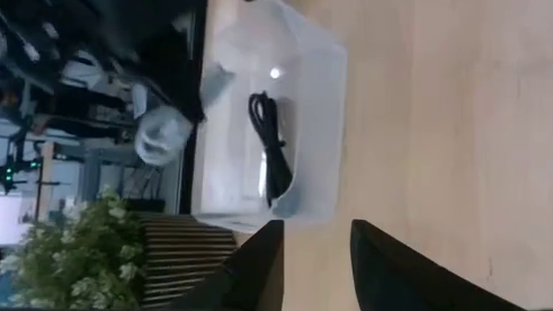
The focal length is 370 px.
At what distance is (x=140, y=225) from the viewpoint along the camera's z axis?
394 millimetres

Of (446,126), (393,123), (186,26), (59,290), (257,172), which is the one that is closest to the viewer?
(446,126)

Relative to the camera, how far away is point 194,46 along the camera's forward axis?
62.8 cm

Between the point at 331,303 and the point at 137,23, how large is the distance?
27.3 cm

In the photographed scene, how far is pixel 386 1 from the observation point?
1.050ft

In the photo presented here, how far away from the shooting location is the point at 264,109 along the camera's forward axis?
0.412 metres

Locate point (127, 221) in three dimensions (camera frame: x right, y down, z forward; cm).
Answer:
(-15.8, 7.0, 38.6)

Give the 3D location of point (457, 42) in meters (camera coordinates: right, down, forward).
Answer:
(0.130, -0.081, 0.264)

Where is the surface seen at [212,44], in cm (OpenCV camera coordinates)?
(-10.2, -17.5, 59.0)

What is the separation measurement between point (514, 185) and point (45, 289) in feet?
1.313

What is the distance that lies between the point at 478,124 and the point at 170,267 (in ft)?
1.084

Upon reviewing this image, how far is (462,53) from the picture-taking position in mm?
259

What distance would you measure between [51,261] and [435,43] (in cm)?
39.4

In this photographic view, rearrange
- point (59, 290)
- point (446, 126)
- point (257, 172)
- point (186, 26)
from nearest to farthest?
point (446, 126) < point (59, 290) < point (257, 172) < point (186, 26)

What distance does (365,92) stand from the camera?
32.6cm

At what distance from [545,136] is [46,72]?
327mm

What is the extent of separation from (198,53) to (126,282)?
1.316 ft

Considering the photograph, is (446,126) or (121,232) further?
(121,232)

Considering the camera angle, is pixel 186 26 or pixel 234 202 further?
pixel 186 26

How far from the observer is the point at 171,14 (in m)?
0.240

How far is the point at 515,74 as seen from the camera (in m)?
0.230

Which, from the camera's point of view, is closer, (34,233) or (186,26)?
(34,233)

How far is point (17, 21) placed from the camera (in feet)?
0.795
